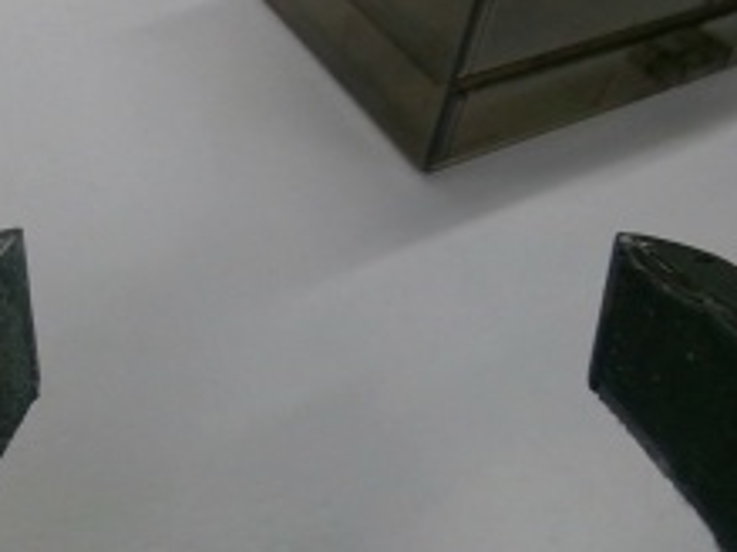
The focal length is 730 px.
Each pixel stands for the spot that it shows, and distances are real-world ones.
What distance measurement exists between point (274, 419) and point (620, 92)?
191 millimetres

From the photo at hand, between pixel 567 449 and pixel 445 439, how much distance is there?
0.108 ft

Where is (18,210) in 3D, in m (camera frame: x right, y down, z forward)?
(-0.108, -0.020, 0.214)

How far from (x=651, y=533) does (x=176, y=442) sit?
12.1 cm

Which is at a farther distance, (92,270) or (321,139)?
(321,139)

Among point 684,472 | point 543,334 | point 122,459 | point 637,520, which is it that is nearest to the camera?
point 684,472

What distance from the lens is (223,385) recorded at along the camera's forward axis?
0.191 m

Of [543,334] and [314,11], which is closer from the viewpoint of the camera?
[543,334]

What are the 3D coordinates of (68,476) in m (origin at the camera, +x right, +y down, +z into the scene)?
(-0.072, 0.048, 0.167)

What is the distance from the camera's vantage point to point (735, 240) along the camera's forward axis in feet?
0.879

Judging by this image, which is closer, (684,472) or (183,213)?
(684,472)

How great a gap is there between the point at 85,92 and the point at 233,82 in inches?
2.15

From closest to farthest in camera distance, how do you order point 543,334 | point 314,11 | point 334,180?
point 543,334
point 334,180
point 314,11

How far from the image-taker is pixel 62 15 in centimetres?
27.9

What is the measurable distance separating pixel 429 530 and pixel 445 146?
0.414 ft

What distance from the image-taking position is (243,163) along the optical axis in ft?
0.807

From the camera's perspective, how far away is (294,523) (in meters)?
0.172

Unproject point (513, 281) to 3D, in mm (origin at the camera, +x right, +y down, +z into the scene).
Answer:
(44, 2, 236)

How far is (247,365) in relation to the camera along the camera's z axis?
19.7 cm

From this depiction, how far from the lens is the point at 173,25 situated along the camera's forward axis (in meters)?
0.288

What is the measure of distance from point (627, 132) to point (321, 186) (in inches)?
4.96

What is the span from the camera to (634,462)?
20.3 cm

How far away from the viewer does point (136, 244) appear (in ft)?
0.704
